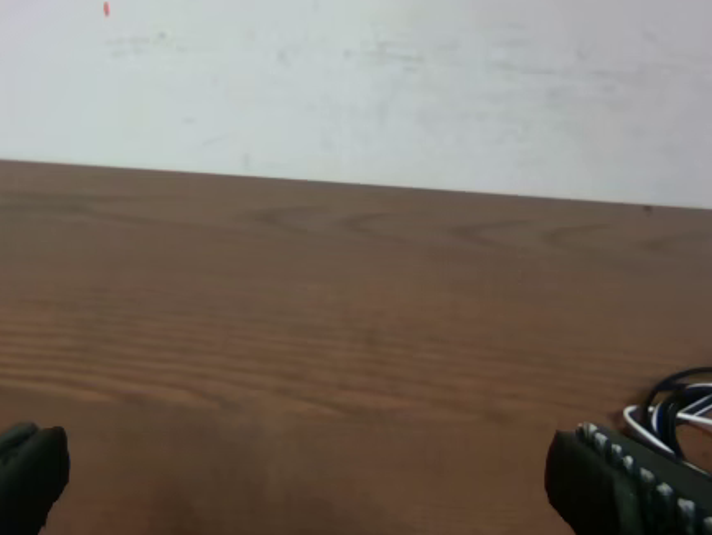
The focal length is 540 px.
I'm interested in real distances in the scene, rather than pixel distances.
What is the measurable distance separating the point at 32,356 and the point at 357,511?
22.7 centimetres

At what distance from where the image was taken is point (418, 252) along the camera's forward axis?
49.5cm

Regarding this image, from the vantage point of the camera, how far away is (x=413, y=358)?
0.373 m

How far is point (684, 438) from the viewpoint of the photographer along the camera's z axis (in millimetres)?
341

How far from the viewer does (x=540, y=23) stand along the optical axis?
0.540m

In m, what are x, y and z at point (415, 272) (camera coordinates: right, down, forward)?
(0.050, 0.004, 0.467)

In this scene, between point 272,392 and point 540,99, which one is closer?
point 272,392

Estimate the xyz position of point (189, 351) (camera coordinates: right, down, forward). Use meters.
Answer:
(-0.112, 0.056, 0.351)

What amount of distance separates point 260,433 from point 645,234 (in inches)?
18.58

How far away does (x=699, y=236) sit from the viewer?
1.949 feet

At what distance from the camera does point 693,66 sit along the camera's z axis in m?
0.575

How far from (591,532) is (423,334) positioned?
31.0 cm

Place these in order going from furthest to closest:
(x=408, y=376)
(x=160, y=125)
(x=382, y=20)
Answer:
(x=160, y=125)
(x=382, y=20)
(x=408, y=376)

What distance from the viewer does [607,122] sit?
0.598 m

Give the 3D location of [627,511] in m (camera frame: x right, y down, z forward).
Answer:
(0.036, 0.033, 0.074)

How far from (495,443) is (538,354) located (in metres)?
0.098

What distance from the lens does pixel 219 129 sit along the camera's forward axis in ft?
1.858

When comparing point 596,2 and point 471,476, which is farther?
point 596,2

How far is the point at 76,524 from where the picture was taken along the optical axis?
0.794 ft

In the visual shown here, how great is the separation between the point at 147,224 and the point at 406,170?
28.8 cm

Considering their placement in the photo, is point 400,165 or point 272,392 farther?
point 400,165

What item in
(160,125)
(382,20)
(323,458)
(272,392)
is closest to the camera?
(323,458)

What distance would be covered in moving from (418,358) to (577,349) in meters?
0.122
